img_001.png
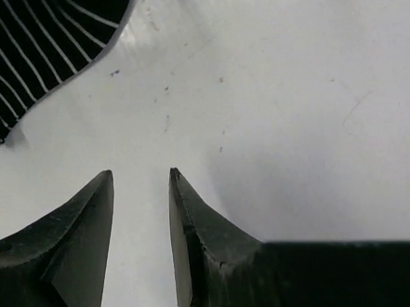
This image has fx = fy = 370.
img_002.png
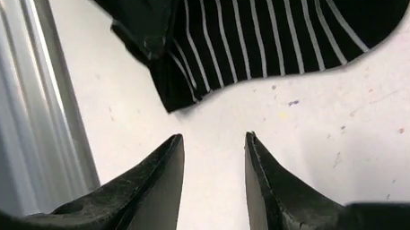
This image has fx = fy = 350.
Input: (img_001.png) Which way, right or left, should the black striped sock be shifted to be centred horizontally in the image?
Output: right
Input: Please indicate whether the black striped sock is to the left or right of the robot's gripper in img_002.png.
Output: right
